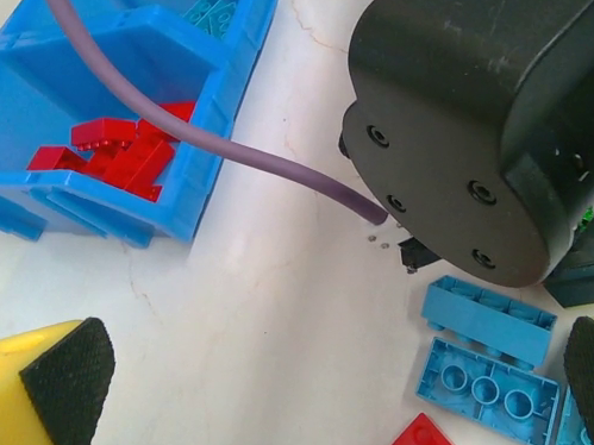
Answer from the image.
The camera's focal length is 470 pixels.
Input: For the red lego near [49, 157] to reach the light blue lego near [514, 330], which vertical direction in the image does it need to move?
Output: Down.
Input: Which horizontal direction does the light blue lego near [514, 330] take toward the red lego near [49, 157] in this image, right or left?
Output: Left.
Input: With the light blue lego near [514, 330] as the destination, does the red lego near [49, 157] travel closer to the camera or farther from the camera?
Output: Closer.
